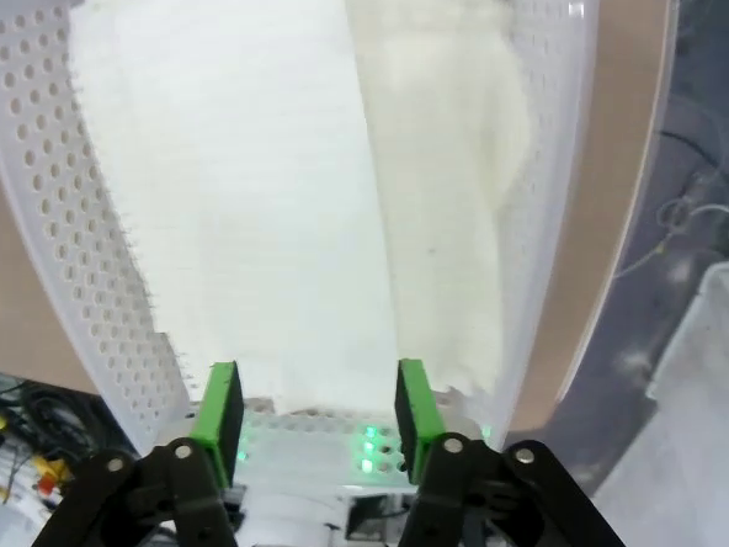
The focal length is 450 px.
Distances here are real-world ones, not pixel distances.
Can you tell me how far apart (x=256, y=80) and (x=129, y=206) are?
0.092 m

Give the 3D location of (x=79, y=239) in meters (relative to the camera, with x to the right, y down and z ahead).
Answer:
(-0.138, -0.017, 0.186)

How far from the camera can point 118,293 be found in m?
0.219

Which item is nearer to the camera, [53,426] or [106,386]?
[106,386]

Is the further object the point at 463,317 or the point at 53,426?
the point at 53,426

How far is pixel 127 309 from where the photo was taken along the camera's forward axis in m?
0.226

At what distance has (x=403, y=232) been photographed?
201 mm

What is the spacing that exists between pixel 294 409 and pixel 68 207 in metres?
0.186

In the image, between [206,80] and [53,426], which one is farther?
[53,426]

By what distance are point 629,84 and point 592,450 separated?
2.059 meters

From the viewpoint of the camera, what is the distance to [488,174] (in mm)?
173

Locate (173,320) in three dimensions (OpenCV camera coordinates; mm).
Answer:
(-112, 27, 244)

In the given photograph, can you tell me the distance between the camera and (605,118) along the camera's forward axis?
18.1 cm

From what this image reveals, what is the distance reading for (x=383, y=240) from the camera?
204 mm

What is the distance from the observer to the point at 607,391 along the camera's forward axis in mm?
1562

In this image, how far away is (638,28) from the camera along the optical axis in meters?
0.152

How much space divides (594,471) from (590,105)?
2140 millimetres

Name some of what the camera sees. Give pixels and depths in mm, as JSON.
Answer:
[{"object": "white slotted basket", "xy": [51, 245], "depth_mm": 167}]
